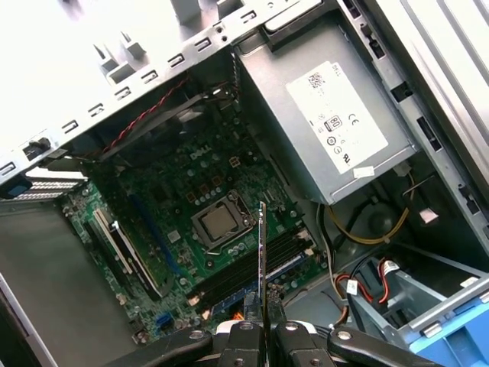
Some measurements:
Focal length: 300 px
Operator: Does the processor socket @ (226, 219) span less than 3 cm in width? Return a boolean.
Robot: false
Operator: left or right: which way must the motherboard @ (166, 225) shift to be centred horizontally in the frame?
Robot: right
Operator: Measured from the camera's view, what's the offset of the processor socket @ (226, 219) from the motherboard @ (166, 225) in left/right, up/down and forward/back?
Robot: right 7.3 cm, then up 0.8 cm, then back 0.7 cm
